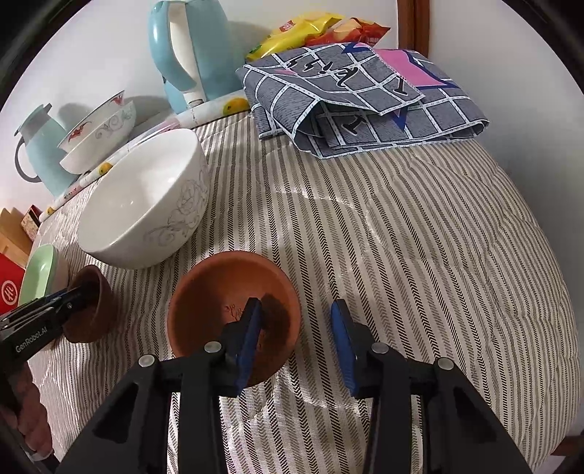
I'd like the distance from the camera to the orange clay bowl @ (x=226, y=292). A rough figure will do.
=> 12 cm.
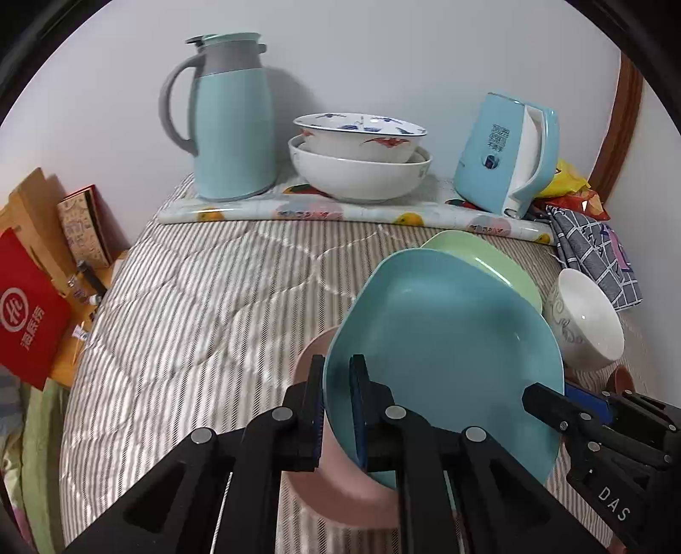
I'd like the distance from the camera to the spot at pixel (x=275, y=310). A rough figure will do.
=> 23 cm.
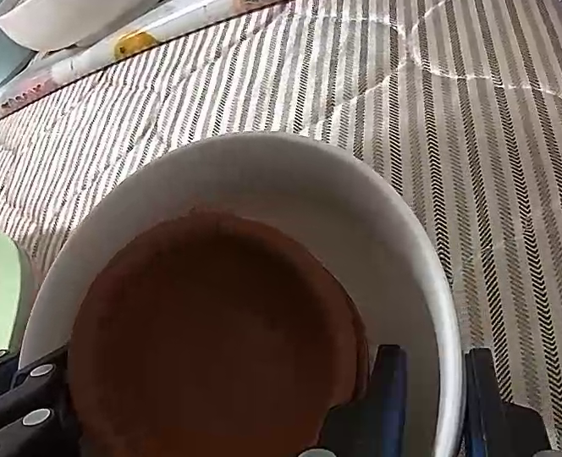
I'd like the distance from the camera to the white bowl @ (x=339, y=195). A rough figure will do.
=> 13 cm.
